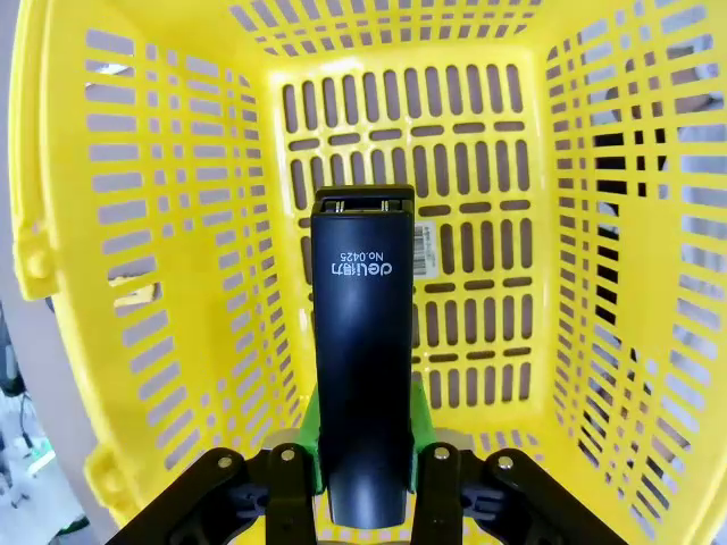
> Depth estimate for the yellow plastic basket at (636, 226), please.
168 mm
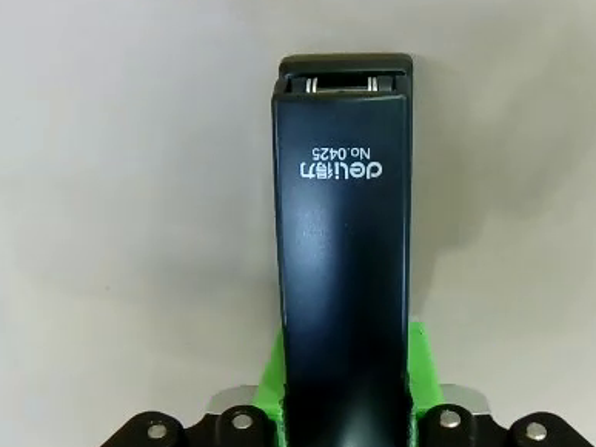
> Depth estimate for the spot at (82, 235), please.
175 mm
